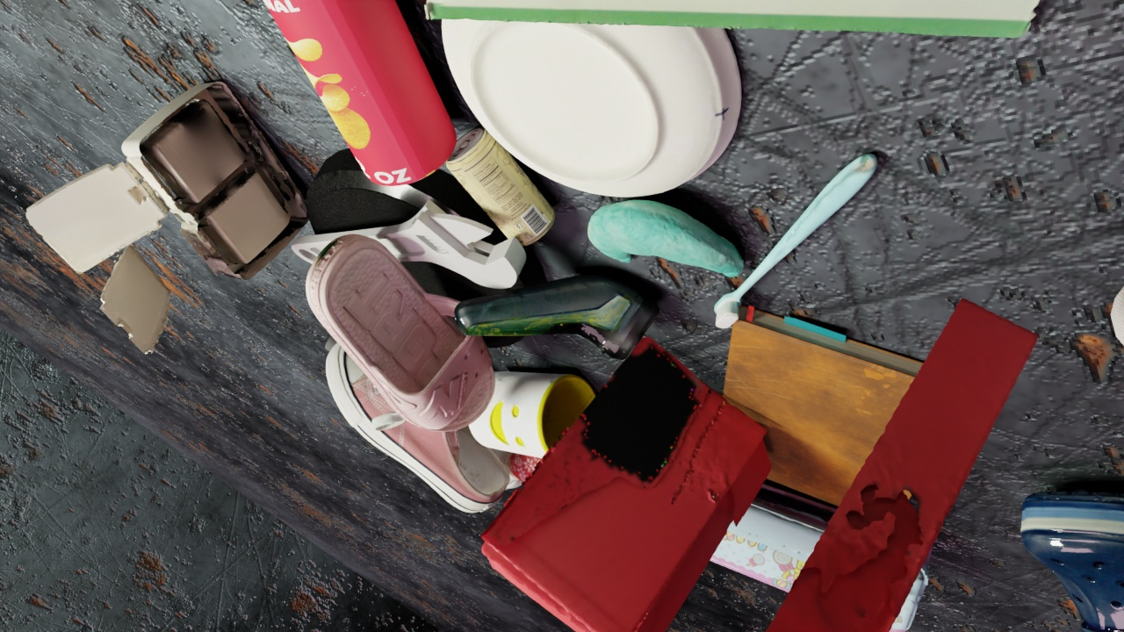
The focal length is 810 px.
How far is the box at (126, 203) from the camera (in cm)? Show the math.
Edge pixels: (74, 270), (263, 132)
Actual size across the line of sight ~ 18.9 cm
Apparent size = sqrt((263 - 74)**2 + (270 - 132)**2) = 234 px
Depth = focal length * actual size / apparent size = 810 * 18.9 / 234 = 65.4 cm
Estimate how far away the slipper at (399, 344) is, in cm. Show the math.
Edge pixels: (315, 260), (480, 415)
Actual size across the line of sight ~ 18.3 cm
Apparent size = sqrt((480 - 315)**2 + (415 - 260)**2) = 226 px
Depth = focal length * actual size / apparent size = 810 * 18.3 / 226 = 65.6 cm
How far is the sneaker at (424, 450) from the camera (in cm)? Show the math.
Edge pixels: (325, 373), (503, 494)
Actual size across the line of sight ~ 22.2 cm
Apparent size = sqrt((503 - 325)**2 + (494 - 373)**2) = 215 px
Depth = focal length * actual size / apparent size = 810 * 22.2 / 215 = 83.6 cm
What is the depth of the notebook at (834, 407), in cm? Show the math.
Edge pixels: (731, 329), (909, 388)
Actual size across the line of sight ~ 14.6 cm
Apparent size = sqrt((909 - 731)**2 + (388 - 329)**2) = 188 px
Depth = focal length * actual size / apparent size = 810 * 14.6 / 188 = 62.9 cm
